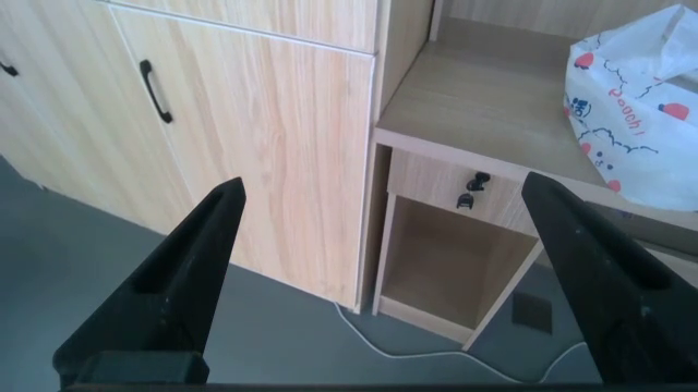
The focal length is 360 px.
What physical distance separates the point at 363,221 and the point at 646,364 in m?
0.66

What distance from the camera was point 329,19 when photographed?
458 mm

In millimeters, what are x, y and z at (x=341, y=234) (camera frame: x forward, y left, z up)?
(789, 13, -65)

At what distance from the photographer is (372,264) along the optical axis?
93.5 cm

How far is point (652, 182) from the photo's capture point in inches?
17.14

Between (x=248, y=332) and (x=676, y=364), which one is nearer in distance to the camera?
(x=676, y=364)

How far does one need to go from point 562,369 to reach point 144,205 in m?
1.32

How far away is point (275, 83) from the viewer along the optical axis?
0.56 meters

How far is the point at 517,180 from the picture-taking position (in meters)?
0.52

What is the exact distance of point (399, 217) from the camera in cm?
81.0

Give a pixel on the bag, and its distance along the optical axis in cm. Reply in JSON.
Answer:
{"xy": [638, 103], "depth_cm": 44.9}

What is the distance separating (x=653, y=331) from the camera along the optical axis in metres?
0.07

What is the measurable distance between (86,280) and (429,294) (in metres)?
1.12

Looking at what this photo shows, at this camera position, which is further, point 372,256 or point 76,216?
point 76,216

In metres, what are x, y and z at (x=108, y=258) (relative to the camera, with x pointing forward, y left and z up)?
(1.250, 0.838, -0.186)

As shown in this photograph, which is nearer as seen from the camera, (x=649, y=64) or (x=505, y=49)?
(x=649, y=64)

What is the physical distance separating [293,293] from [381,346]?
0.32 metres

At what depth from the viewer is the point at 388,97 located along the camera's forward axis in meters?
0.58
